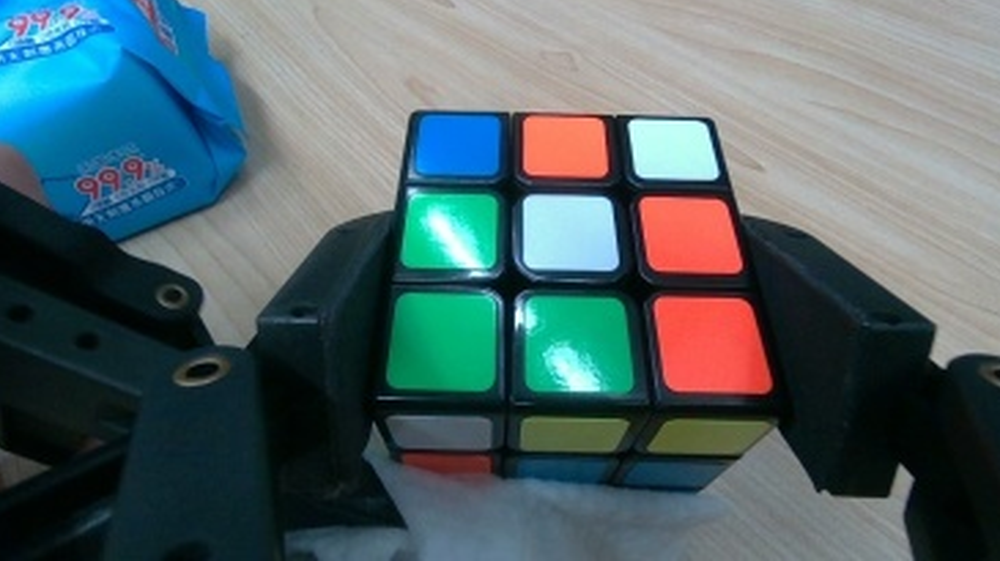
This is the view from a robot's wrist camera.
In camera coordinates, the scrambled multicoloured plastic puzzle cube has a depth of 7 cm.
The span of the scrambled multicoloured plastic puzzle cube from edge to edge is 5 cm.
